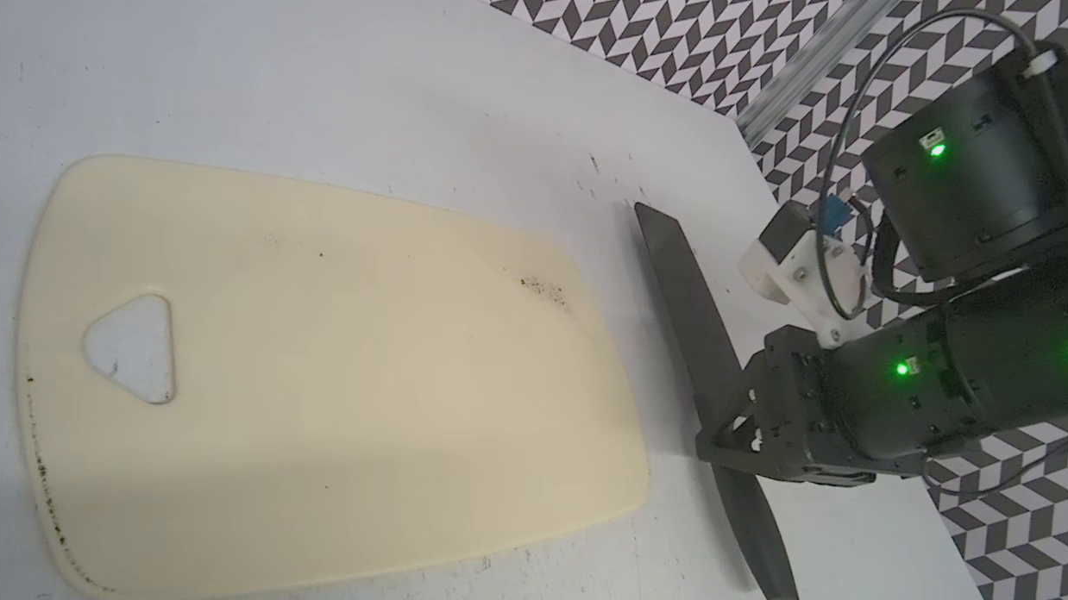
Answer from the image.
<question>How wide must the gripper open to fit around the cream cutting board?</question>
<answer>0.200 m.</answer>
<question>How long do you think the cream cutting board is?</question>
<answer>0.326 m.</answer>
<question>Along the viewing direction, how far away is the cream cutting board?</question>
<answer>0.287 m.</answer>
